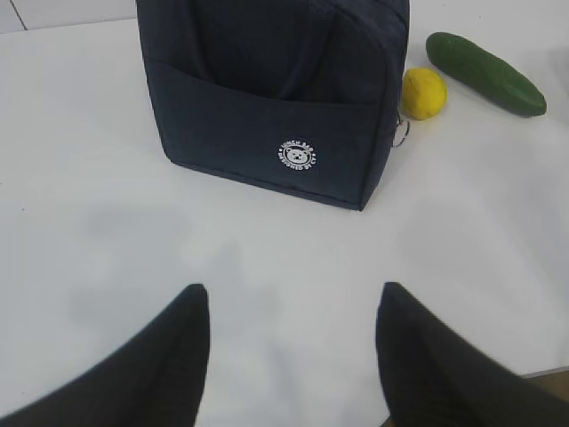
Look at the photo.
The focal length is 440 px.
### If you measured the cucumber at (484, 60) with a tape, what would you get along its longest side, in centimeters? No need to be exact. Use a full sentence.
In the real world, the longest dimension of the cucumber at (484, 60) is about 17 cm.

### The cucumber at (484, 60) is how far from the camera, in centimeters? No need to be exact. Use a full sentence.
In camera coordinates, the cucumber at (484, 60) has a depth of 51 cm.

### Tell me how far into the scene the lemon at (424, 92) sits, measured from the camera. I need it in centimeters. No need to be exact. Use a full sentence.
The z-distance from the camera to the lemon at (424, 92) is 49 cm.

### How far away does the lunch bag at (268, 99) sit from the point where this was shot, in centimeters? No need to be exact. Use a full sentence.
The distance between the lens and the lunch bag at (268, 99) is 35 cm.

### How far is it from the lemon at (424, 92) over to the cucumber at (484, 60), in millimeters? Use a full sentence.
In the real scene, the lemon at (424, 92) and the cucumber at (484, 60) are separated by 93 mm, point to point.

